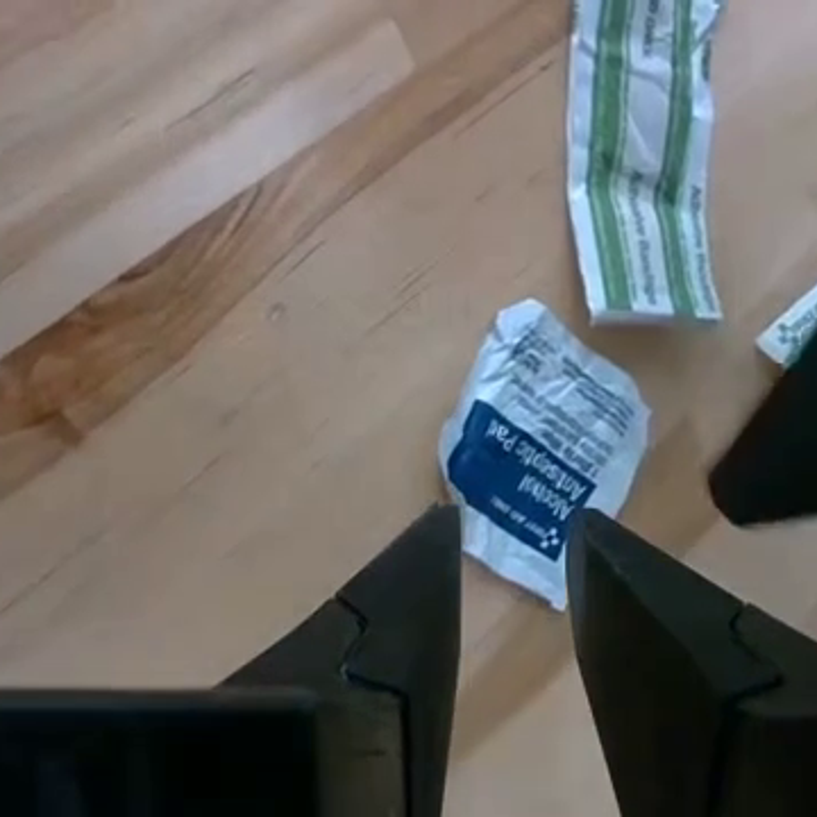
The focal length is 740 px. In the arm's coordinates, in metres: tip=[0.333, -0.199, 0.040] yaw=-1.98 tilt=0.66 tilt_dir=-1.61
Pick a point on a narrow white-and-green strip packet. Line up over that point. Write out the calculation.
Narrow white-and-green strip packet: at (643, 110)
Where the gripper would land: (393, 501)
Gap right in the picture ≈ 0.058 m
Gap up in the picture ≈ 0.077 m
Picture right, in the arm's axes = (cos(yaw), sin(yaw)) = (cos(-1.98), sin(-1.98)) = (-0.398, -0.917)
Picture up, in the arm's axes = (-sin(yaw), cos(yaw)) = (0.917, -0.398)
Move = gap right × picture right + gap up × picture up = 0.058 × (-0.398, -0.917) + 0.077 × (0.917, -0.398) = (0.048, -0.084) m
Goal = tip + move = (0.333, -0.199) + (0.048, -0.084) = (0.381, -0.283) m
Distance to move = √(0.048² + (-0.084)²) = 0.097 m
Lined up to begin with (within 0.02 m)? 0.097 ≥ 0.02, so no
